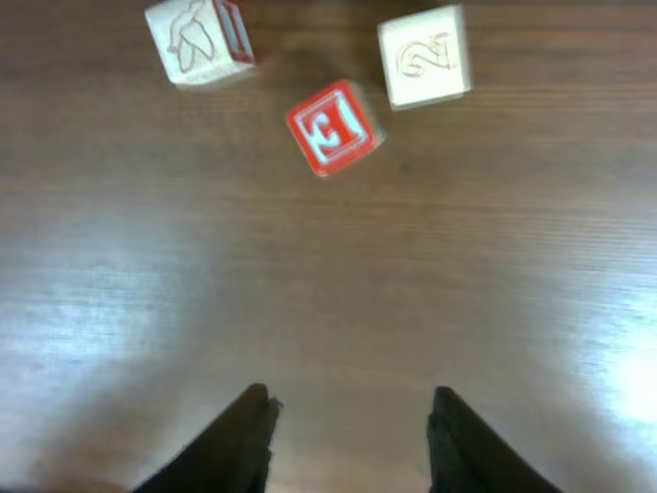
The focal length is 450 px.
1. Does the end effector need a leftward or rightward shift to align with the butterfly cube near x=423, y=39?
right
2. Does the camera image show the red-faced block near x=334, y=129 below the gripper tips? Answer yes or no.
No.
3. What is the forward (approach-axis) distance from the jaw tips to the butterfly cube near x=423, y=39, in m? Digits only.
0.114
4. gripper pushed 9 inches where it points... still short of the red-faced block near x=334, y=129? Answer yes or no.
No.
